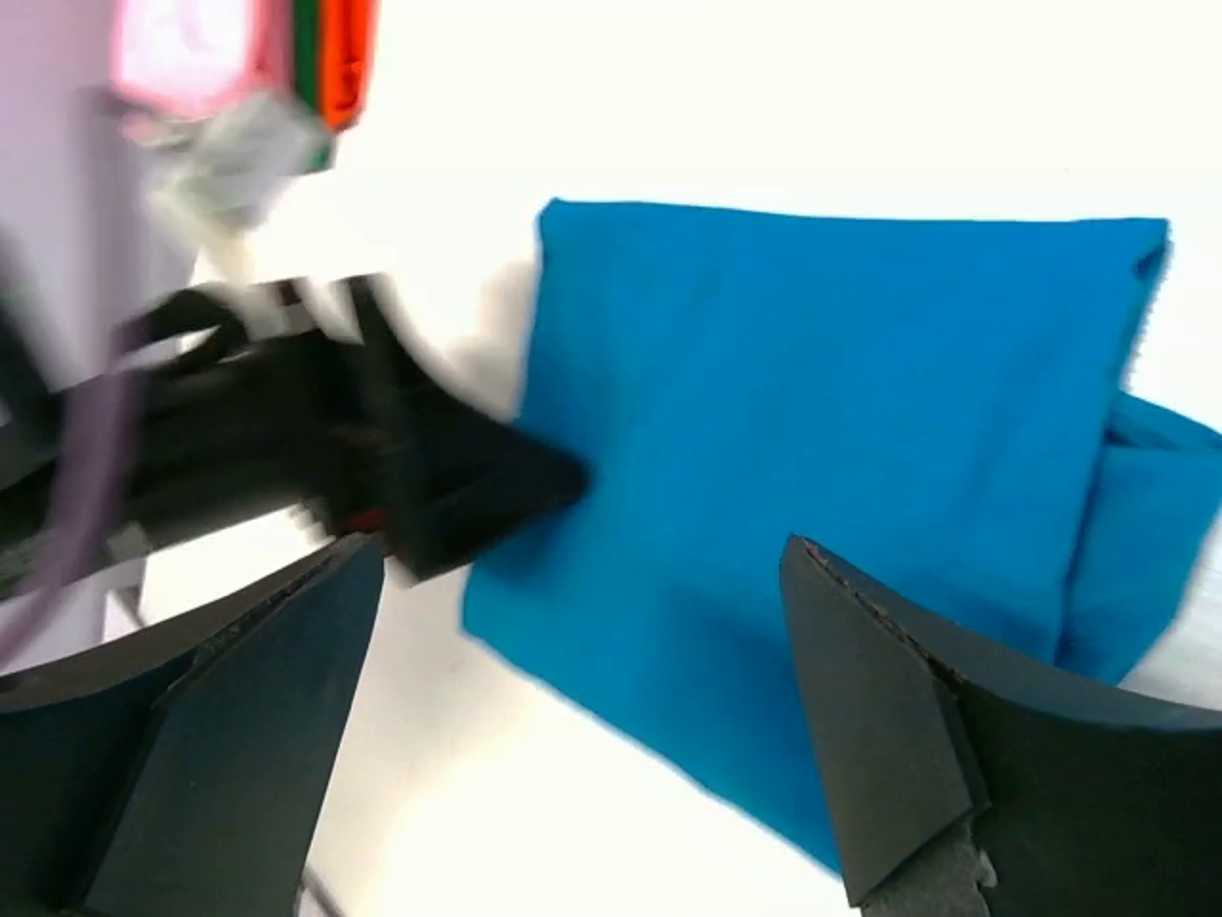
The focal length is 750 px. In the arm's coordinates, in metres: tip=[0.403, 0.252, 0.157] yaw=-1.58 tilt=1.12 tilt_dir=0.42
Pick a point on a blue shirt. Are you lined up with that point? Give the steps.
Blue shirt: at (841, 440)
Going straight down, the gripper lands at: (862, 542)
Error right in the image ≈ -0.002 m
Error up in the image ≈ 0.034 m
Image right, in the arm's axes = (cos(yaw), sin(yaw)) = (cos(-1.58), sin(-1.58)) = (-0.009, -1.000)
Image up, in the arm's axes = (-sin(yaw), cos(yaw)) = (1.000, -0.009)
Move = error right × image right + error up × image up = -0.002 × (-0.009, -1.000) + 0.034 × (1.000, -0.009) = (0.034, 0.002) m
New position = tip + move = (0.403, 0.252) + (0.034, 0.002) = (0.437, 0.254) m
Length of the move = √(0.034² + 0.002²) = 0.034 m
Lined up (within 0.02 m)? 0.034 ≥ 0.02, so no
